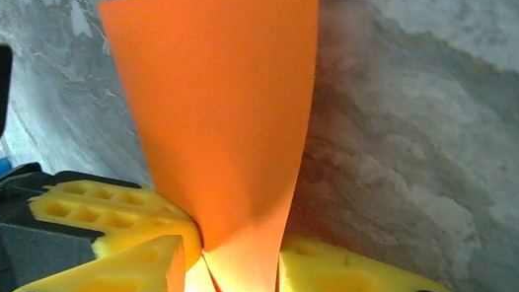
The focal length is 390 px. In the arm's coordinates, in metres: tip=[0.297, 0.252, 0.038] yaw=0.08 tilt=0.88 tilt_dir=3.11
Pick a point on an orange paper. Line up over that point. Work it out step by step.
Orange paper: pixel (215, 54)
Spot straight below the gripper: (280, 218)
Gap right in the picture ≈ -0.024 m
Gap up in the picture ≈ 0.041 m
Picture right, in the arm's axes = (cos(yaw), sin(yaw)) = (cos(0.08), sin(0.08)) = (0.997, 0.080)
Picture up, in the arm's axes = (-sin(yaw), cos(yaw)) = (-0.080, 0.997)
Move = gap right × picture right + gap up × picture up = -0.024 × (0.997, 0.080) + 0.041 × (-0.080, 0.997) = (-0.027, 0.039) m
Target = tip + move = (0.297, 0.252) + (-0.027, 0.039) = (0.270, 0.291) m
Distance to move = √((-0.027)² + 0.039²) = 0.047 m
Lined up before moving (within 0.02 m)? 0.047 ≥ 0.02, so no
